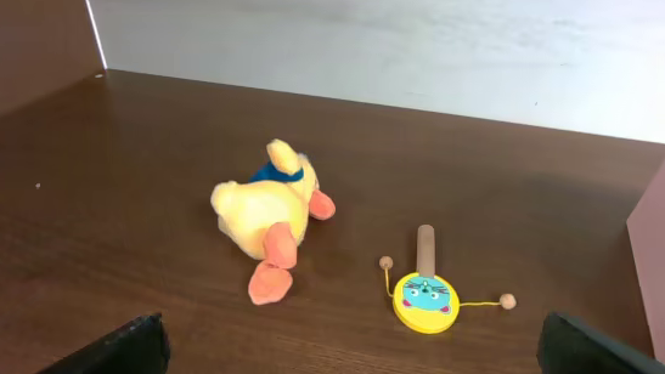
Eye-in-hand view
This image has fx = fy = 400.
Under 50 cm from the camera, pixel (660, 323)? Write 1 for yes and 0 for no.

1

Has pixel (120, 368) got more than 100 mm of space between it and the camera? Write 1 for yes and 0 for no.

0

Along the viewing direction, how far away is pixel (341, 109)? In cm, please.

59.5 cm

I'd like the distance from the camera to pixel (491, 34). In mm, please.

522 mm

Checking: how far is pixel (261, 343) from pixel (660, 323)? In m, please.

0.276 m

